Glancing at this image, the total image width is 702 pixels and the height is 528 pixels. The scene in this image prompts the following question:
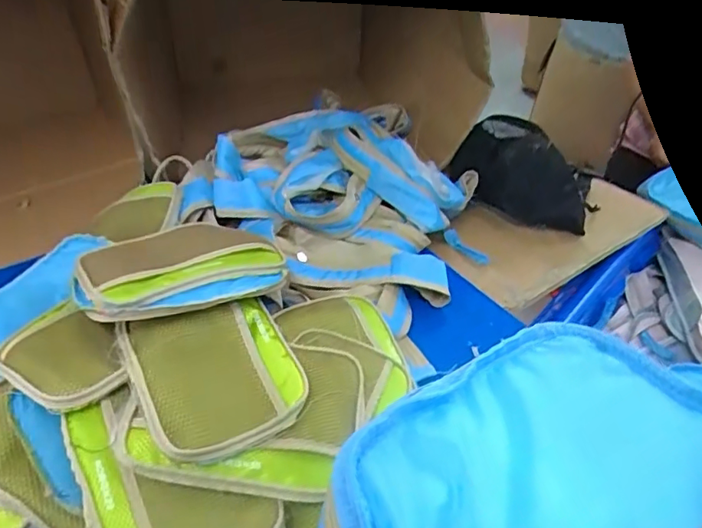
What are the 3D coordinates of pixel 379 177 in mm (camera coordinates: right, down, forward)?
(41, -124, 777)

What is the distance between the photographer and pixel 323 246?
2.366ft

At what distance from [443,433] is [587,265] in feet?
2.173

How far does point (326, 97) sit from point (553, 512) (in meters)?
1.084

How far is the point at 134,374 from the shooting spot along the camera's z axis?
457 millimetres

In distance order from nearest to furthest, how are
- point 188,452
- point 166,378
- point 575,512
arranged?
point 575,512, point 188,452, point 166,378

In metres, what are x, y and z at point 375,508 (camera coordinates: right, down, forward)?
(0.009, 0.086, 0.189)

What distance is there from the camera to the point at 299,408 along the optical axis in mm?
462

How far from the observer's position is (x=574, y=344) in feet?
0.972

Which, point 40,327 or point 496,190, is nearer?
point 40,327

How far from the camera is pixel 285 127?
0.921 metres

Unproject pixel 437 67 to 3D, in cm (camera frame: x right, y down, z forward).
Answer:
(18.2, -41.0, 112.8)

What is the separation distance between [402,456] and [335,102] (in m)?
1.073

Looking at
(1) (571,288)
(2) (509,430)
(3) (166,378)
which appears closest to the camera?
(2) (509,430)

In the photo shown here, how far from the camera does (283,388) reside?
47.3 centimetres

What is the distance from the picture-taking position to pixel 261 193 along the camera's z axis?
72.3 centimetres

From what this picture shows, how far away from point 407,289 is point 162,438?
1.146ft

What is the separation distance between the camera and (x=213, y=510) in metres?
0.424

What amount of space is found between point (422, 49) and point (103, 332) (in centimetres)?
90.5

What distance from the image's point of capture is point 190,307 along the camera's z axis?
1.614ft

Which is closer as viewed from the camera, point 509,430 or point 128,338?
point 509,430

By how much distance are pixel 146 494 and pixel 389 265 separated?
36.7cm

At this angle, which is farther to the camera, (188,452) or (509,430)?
(188,452)
